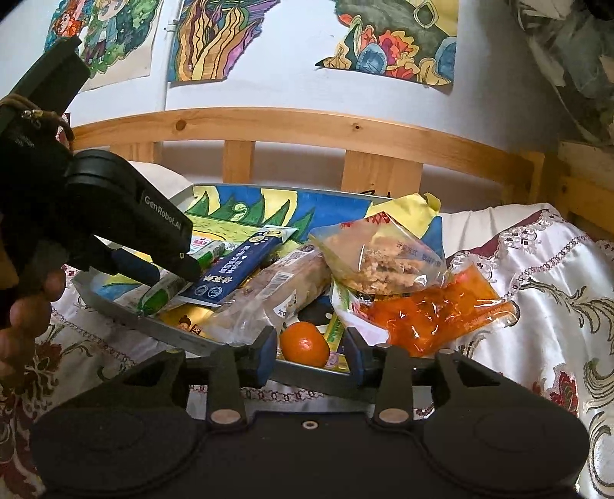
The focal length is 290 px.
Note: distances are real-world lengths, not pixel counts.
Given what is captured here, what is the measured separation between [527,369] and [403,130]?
34.5 cm

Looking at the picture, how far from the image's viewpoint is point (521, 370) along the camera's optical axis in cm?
15.1

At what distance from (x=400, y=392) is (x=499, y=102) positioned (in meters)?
0.545

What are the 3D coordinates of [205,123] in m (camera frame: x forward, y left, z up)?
(0.393, 0.167, 0.224)

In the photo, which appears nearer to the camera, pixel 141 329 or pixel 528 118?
pixel 141 329

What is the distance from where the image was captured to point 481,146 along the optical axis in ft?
1.171

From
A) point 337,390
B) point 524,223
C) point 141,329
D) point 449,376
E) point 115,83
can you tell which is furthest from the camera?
point 115,83

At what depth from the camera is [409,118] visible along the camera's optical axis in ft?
1.367

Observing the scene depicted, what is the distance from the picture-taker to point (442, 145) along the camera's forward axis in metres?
0.366

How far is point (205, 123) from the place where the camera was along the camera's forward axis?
0.393 m

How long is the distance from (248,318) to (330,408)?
79mm

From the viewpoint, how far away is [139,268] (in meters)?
0.201

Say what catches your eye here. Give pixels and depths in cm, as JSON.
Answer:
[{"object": "mandarin", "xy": [305, 344], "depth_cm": 16.4}, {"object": "tray", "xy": [180, 338], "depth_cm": 18.9}, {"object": "pine slatted headboard", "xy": [292, 127], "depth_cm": 38.4}]

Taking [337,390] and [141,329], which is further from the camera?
[141,329]

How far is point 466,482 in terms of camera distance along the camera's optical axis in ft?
0.107

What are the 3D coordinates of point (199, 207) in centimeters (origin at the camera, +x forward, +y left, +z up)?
(40.1, 16.7, 8.6)

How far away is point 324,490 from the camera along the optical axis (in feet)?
0.119

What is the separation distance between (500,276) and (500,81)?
1.303ft
